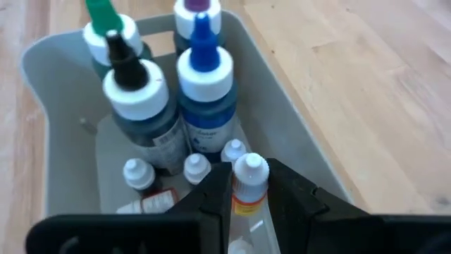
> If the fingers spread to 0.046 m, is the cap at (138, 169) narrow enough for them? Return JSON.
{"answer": true}
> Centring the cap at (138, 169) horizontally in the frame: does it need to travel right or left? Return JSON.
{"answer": "right"}
